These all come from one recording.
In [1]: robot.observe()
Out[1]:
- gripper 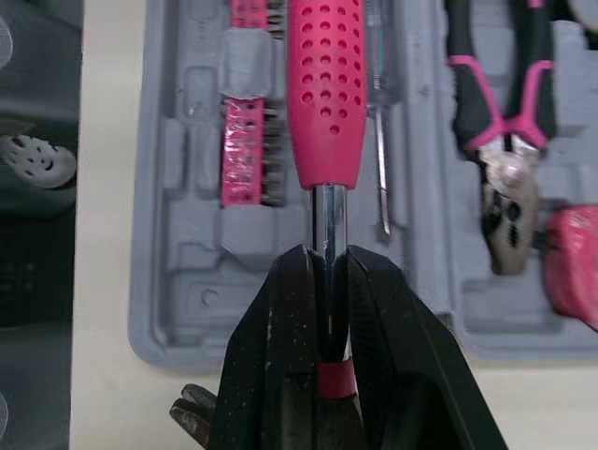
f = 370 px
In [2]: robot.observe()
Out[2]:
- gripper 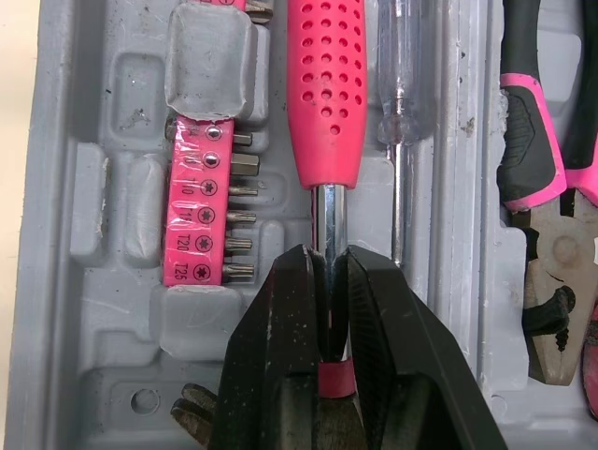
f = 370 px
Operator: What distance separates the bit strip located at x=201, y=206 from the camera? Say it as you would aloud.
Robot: Ninety-nine millimetres
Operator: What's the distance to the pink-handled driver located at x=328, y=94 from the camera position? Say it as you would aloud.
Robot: Ninety-six millimetres
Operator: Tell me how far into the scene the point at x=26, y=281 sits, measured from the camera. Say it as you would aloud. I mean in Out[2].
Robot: Eighty-nine millimetres
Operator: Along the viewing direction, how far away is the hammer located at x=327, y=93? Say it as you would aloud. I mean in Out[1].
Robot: Ninety-seven millimetres
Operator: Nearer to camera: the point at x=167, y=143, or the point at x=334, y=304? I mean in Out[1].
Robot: The point at x=334, y=304
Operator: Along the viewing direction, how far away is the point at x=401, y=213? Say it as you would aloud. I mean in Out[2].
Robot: One hundred ten millimetres
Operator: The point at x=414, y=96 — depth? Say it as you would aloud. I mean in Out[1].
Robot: One hundred fifty-five millimetres
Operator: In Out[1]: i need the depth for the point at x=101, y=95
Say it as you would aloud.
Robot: One hundred sixty-eight millimetres
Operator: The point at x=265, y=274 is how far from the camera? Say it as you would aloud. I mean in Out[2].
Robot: One hundred six millimetres
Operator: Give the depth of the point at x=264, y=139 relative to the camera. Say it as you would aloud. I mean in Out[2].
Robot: One hundred nine millimetres
